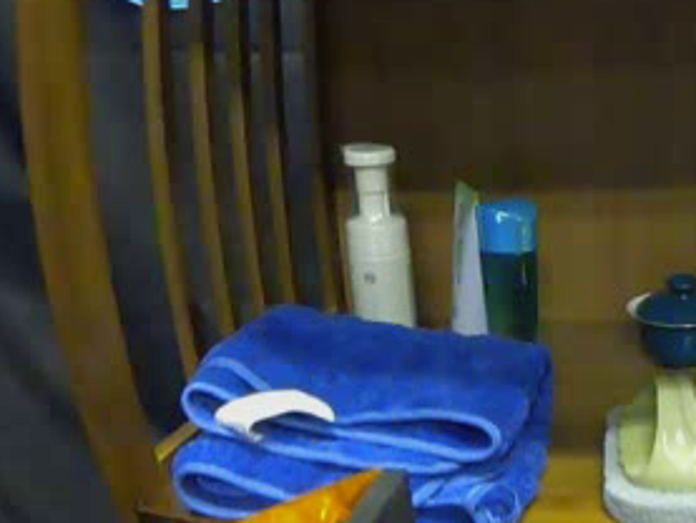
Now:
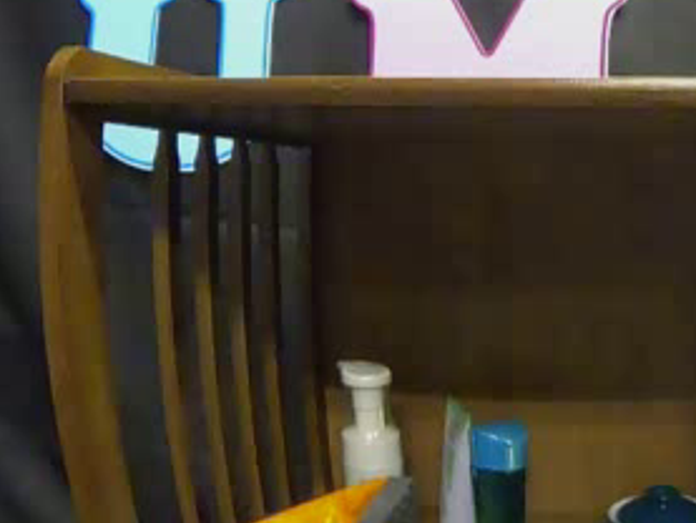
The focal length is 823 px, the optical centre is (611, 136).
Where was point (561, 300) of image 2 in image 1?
[573, 84]
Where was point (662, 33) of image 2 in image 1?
out of view
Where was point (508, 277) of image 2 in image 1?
[518, 63]
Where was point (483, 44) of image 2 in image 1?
out of view
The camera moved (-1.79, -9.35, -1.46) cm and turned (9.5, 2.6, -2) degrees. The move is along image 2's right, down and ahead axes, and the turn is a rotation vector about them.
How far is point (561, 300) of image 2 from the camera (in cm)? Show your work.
Match in image 1: (573, 84)
Lens distortion: too large to triangulate
Estimated depth ≈ 64.9 cm
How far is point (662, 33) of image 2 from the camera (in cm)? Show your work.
Match in image 1: out of view, so can't triangulate
Estimated depth ≈ 100.1 cm
